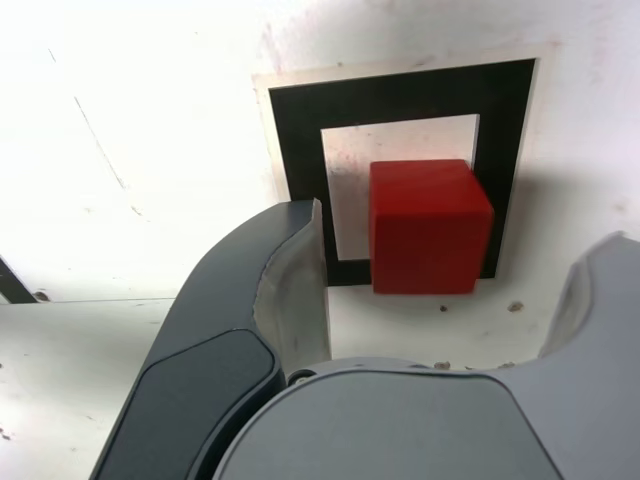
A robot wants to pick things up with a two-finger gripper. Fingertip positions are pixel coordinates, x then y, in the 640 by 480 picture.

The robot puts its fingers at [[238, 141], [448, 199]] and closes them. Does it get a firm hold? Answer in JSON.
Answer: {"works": false, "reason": "finger_hits_object"}

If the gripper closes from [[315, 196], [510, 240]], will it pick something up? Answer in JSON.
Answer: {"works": true}

